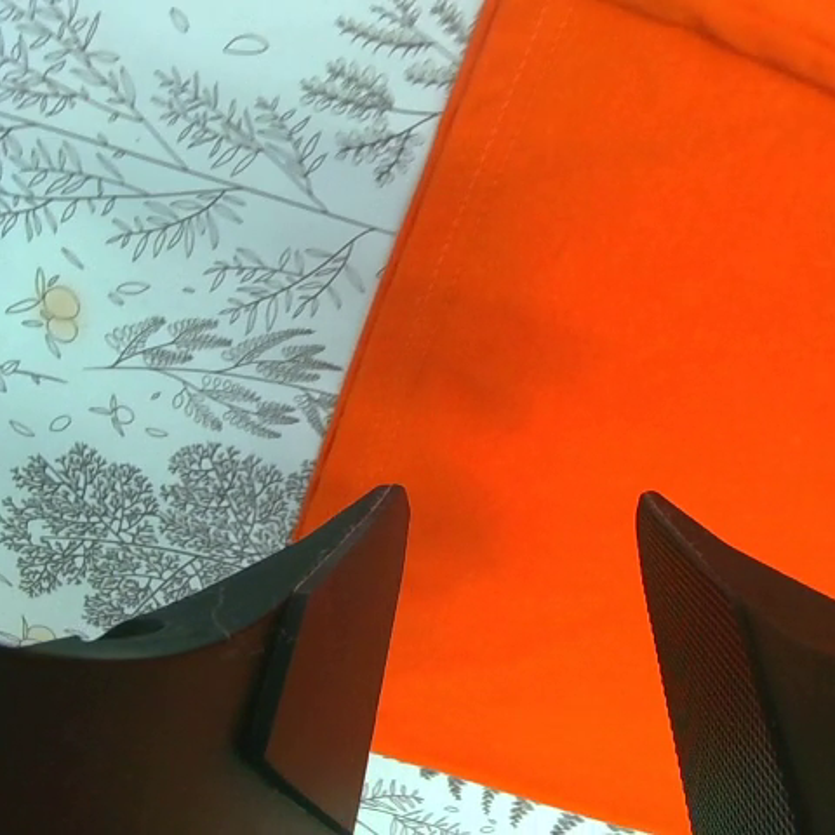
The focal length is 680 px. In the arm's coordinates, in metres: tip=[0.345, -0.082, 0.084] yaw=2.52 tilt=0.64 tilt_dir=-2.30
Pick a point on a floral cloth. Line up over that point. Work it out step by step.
Floral cloth: pixel (155, 261)
Spot straight below the gripper: (501, 431)
Gap right in the picture ≈ -0.101 m
Gap up in the picture ≈ 0.052 m
Picture right, in the arm's axes = (cos(yaw), sin(yaw)) = (cos(2.52), sin(2.52)) = (-0.813, 0.582)
Picture up, in the arm's axes = (-sin(yaw), cos(yaw)) = (-0.582, -0.813)
Move = gap right * picture right + gap up * picture up = -0.101 * (-0.813, 0.582) + 0.052 * (-0.582, -0.813) = (0.052, -0.101) m
Target = tip + move = (0.345, -0.082) + (0.052, -0.101) = (0.397, -0.183) m
Distance to move = sqrt(0.052^2 + (-0.101)^2) = 0.114 m
Already lined up (within 0.02 m)? 0.114 >= 0.02, so no
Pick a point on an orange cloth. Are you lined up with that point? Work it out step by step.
Orange cloth: pixel (728, 296)
Spot straight below the gripper: (501, 431)
Gap right in the picture ≈ 0.067 m
Gap up in the picture ≈ 0.042 m
Picture right, in the arm's axes = (cos(yaw), sin(yaw)) = (cos(2.52), sin(2.52)) = (-0.813, 0.582)
Picture up, in the arm's axes = (-sin(yaw), cos(yaw)) = (-0.582, -0.813)
Move = gap right * picture right + gap up * picture up = 0.067 * (-0.813, 0.582) + 0.042 * (-0.582, -0.813) = (-0.079, 0.005) m
Target = tip + move = (0.345, -0.082) + (-0.079, 0.005) = (0.266, -0.077) m
Distance to move = sqrt((-0.079)^2 + 0.005^2) = 0.079 m
Lined up (within 0.02 m)? 0.079 >= 0.02, so no
